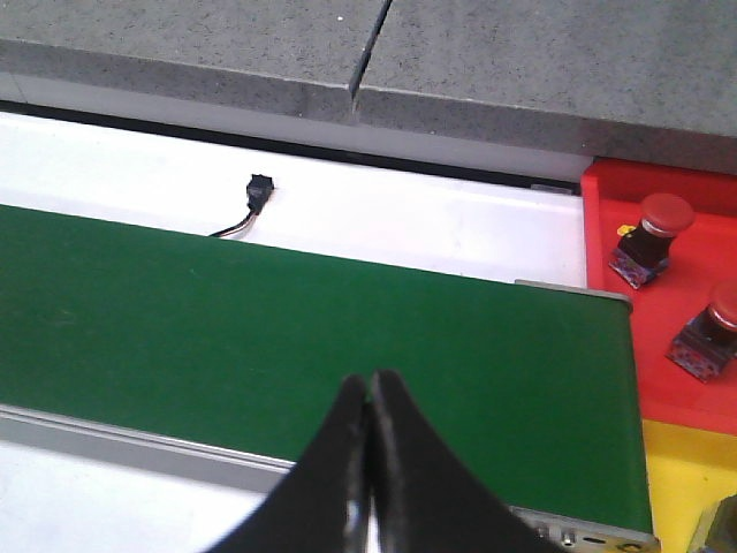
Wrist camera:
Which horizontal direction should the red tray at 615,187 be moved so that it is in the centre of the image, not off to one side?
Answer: left
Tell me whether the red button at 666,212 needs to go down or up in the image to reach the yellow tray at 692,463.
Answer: down
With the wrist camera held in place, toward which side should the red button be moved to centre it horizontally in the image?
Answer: left
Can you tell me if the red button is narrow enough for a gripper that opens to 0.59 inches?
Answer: no
